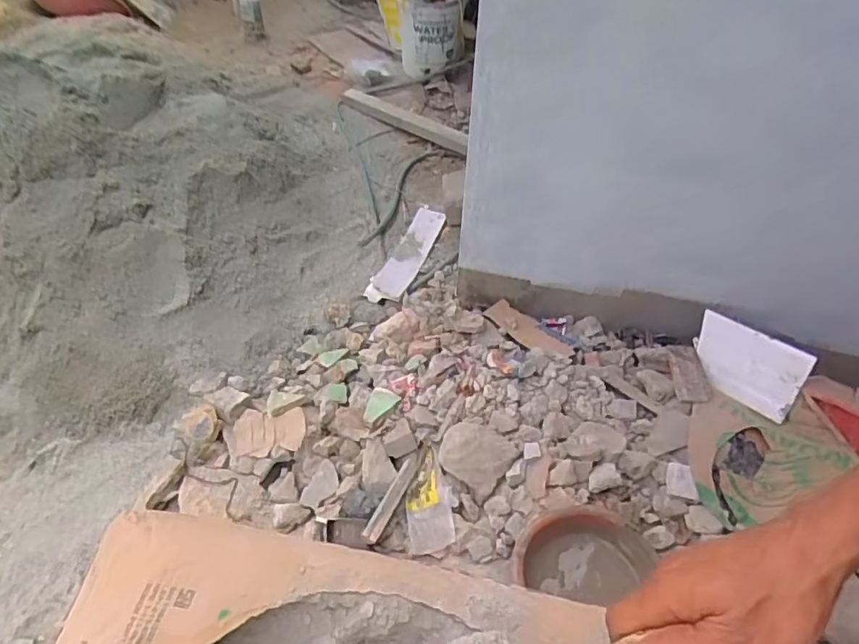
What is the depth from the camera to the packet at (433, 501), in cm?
119.2
